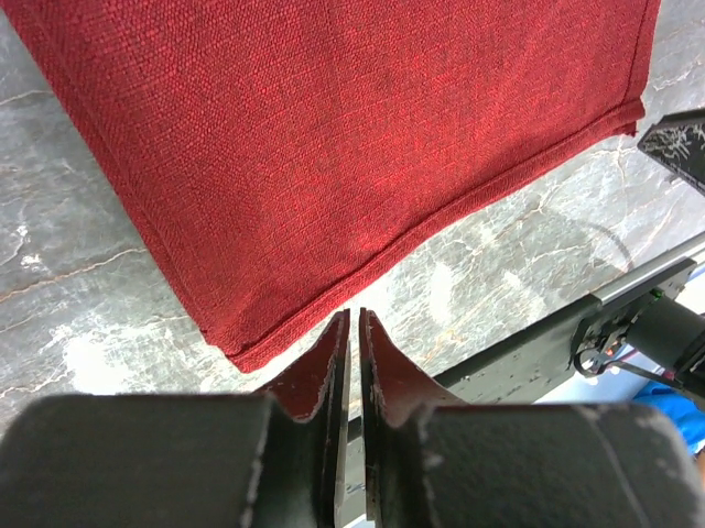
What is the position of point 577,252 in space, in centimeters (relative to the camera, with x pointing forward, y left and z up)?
(32.0, -16.3, 1.0)

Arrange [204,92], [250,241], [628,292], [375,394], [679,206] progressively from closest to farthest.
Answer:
[375,394]
[204,92]
[250,241]
[679,206]
[628,292]

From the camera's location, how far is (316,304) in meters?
0.182

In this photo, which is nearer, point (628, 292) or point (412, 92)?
point (412, 92)

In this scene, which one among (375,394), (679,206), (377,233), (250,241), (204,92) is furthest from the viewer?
(679,206)

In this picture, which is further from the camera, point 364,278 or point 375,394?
point 364,278

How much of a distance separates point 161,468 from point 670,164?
247 mm

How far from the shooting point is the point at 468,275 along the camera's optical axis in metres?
0.255

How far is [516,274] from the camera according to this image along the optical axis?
286 millimetres

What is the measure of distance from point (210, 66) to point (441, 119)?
0.304ft

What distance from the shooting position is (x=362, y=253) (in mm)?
186

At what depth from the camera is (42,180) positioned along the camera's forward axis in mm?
115

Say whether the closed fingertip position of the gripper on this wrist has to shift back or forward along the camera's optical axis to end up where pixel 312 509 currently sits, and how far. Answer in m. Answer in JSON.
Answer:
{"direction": "back", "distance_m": 0.079}

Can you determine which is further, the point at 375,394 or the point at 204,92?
the point at 204,92

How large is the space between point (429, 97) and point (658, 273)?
0.396m

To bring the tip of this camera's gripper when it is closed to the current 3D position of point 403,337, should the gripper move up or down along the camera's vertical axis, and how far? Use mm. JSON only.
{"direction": "down", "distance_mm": 23}

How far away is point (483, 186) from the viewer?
0.208 meters

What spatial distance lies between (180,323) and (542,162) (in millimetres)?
188

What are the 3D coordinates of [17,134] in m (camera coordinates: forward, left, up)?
(0.107, 0.086, 0.033)

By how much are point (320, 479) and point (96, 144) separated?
101mm

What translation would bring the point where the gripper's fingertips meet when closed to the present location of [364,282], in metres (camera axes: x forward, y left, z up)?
(0.042, -0.004, 0.011)

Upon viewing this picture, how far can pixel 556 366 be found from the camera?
42.6cm

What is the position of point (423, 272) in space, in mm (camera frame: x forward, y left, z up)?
(229, -34, -3)

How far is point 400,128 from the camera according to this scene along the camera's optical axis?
0.168 metres

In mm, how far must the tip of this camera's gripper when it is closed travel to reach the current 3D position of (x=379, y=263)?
46

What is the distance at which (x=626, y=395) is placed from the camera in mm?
705

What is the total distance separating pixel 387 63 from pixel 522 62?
70mm
